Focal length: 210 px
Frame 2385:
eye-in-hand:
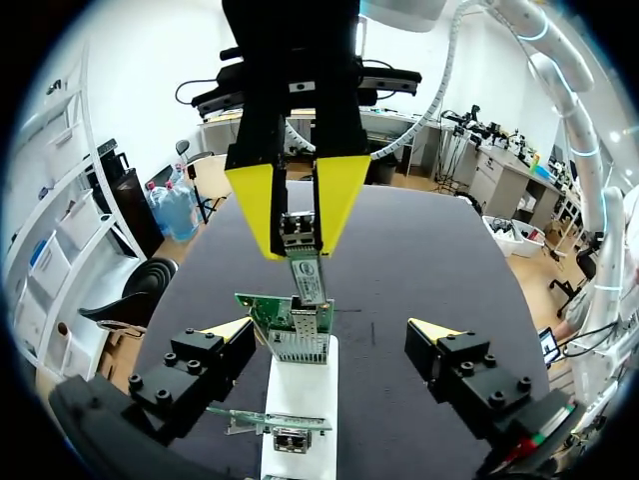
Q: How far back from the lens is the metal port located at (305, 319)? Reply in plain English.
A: From where the picture was taken, the metal port located at (305, 319) is about 12.6 cm away.
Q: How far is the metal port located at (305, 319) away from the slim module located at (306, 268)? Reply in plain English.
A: Between the metal port located at (305, 319) and the slim module located at (306, 268), the distance is 5.1 cm.
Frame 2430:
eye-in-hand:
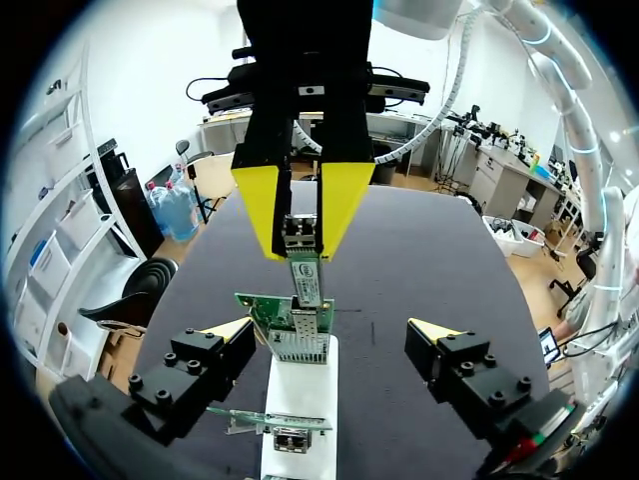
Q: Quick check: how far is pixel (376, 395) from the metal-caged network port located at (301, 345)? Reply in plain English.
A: The vector from pixel (376, 395) to the metal-caged network port located at (301, 345) has a length of 12.3 cm.
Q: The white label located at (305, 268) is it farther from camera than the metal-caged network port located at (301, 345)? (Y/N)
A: N
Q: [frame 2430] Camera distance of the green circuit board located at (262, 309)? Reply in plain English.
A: Judging by eye, the green circuit board located at (262, 309) is 13.4 cm from the camera.
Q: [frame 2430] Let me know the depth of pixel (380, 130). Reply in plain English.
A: The photo places pixel (380, 130) at a depth of 235.1 cm.
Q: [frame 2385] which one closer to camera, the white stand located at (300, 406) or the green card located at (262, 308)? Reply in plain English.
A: In the depth comparison of the white stand located at (300, 406) and the green card located at (262, 308), the closer one is the green card.
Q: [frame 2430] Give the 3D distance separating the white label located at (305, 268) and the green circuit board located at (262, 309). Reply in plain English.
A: Between the white label located at (305, 268) and the green circuit board located at (262, 309), the distance is 6.6 cm.
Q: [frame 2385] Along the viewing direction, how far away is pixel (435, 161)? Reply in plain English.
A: Measured from the camera, pixel (435, 161) is 231.7 cm away.
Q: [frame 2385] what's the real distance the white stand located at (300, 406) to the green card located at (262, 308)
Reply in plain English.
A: A straight line from the white stand located at (300, 406) to the green card located at (262, 308) would be 13.4 cm long.
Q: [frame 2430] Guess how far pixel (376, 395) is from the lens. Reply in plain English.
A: From where the picture was taken, pixel (376, 395) is about 19.6 cm away.
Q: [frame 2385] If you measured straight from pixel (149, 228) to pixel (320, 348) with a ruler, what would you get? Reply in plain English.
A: The distance separating pixel (149, 228) and pixel (320, 348) is roughly 184.3 cm.
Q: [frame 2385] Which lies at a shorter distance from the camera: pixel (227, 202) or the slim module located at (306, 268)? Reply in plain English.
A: Between pixel (227, 202) and the slim module located at (306, 268), the one more in the foreground is the slim module located at (306, 268).
